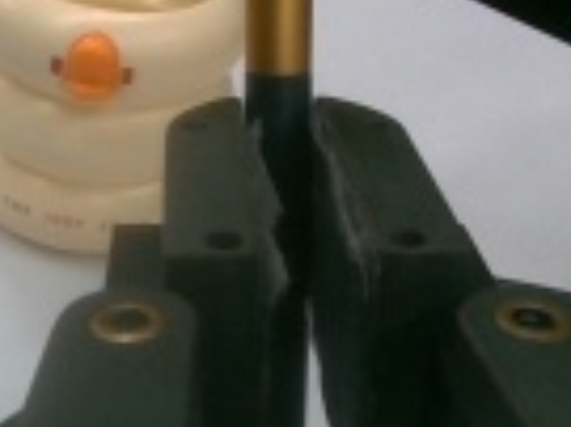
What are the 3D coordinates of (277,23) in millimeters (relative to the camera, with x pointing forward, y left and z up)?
(90, 1, 19)

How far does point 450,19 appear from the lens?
60.3 cm

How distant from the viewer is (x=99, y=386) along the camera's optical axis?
6.2 centimetres

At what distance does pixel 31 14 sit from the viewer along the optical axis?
288 millimetres

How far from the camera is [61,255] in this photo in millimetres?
341

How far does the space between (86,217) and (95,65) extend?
0.208 ft

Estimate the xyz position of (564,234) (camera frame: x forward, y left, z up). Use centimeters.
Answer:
(42.5, -12.3, -0.8)

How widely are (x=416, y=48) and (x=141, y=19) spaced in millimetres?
294

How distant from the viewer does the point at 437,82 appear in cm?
52.2

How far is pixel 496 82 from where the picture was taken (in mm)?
538

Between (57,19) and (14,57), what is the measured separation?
0.070 feet

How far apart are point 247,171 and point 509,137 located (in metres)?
0.425

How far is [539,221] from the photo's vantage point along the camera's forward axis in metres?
0.429

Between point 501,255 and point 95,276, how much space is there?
0.566 ft

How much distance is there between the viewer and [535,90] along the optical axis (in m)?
0.541

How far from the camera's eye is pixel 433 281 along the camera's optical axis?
2.85 inches

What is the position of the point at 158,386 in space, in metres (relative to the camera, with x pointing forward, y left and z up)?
(0.062, 0.009, -0.011)

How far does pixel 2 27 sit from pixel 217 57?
7.4cm
